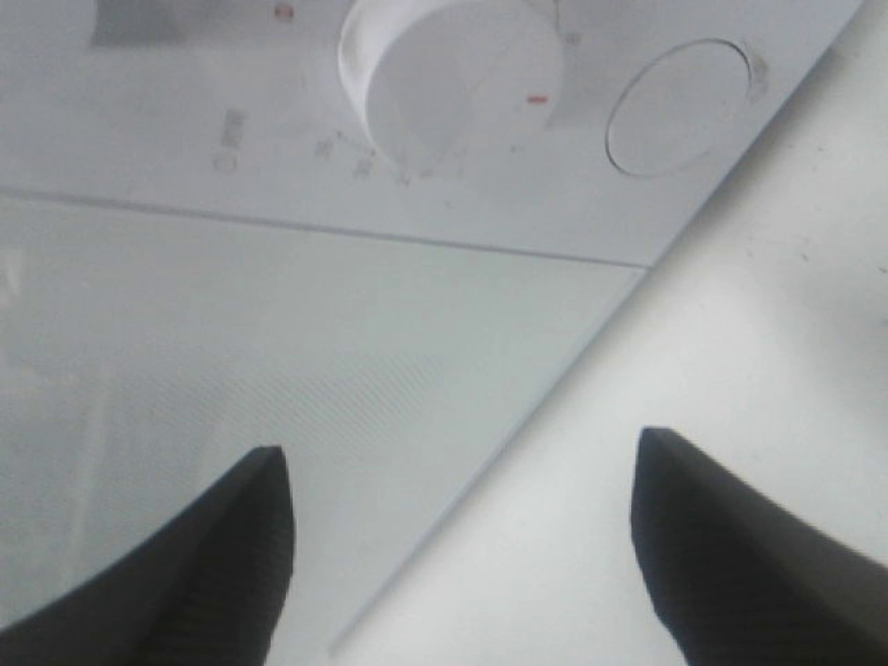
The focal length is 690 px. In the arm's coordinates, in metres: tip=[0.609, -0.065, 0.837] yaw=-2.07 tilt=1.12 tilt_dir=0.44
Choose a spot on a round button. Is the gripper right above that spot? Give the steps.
Round button: at (679, 103)
Going straight down, the gripper lands at: (799, 474)
Error right in the image ≈ 0.015 m (as if seen from straight overhead; perspective puts the point's pixel left of the landing spot)
Error up in the image ≈ 0.079 m
Image right, in the arm's axes = (cos(yaw), sin(yaw)) = (cos(-2.07), sin(-2.07)) = (-0.479, -0.878)
Image up, in the arm's axes = (-sin(yaw), cos(yaw)) = (0.878, -0.479)
Move = error right × image right + error up × image up = 0.015 × (-0.479, -0.878) + 0.079 × (0.878, -0.479) = (0.062, -0.051) m
New position = tip + move = (0.609, -0.065) + (0.062, -0.051) = (0.671, -0.116) m
Length of the move = √(0.062² + (-0.051)²) = 0.080 m
Lined up (within 0.02 m)? 0.080 ≥ 0.02, so no
